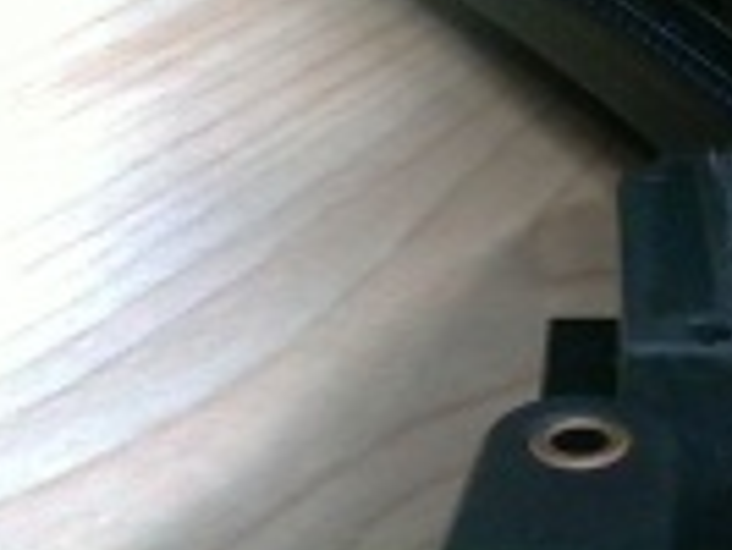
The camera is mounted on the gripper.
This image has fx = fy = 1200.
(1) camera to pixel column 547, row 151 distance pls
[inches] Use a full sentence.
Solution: The camera sees pixel column 547, row 151 at a depth of 5.0 in.
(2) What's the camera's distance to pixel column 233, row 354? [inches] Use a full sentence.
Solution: In camera coordinates, pixel column 233, row 354 has a depth of 4.7 in.
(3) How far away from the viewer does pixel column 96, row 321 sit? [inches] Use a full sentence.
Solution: In camera coordinates, pixel column 96, row 321 has a depth of 4.8 in.
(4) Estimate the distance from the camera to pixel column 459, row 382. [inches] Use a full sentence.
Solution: Measured from the camera, pixel column 459, row 382 is 4.7 in away.
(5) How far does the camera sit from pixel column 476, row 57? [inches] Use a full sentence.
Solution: The distance from the camera to pixel column 476, row 57 comes out to 5.2 in.
